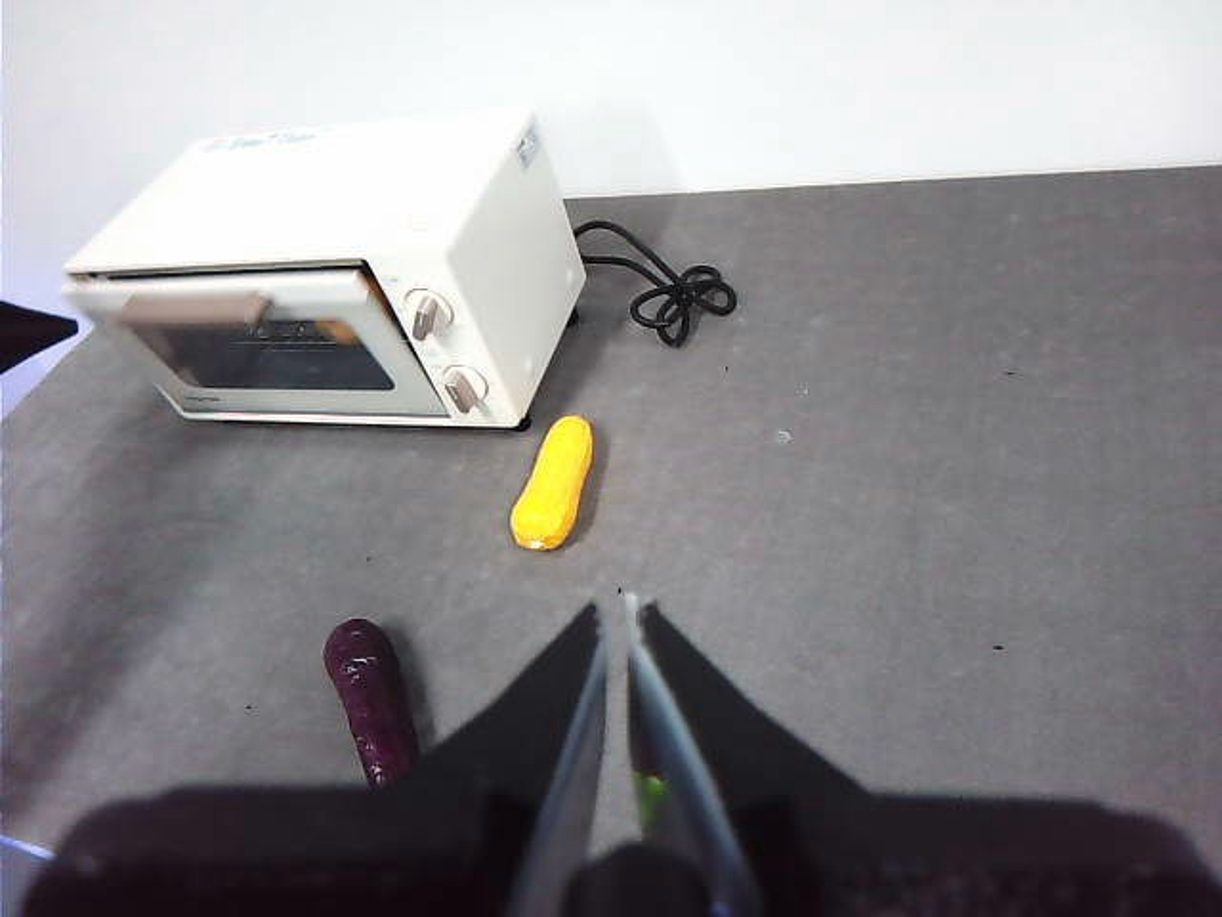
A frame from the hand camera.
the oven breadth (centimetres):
25
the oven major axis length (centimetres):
43
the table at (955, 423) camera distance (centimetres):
65
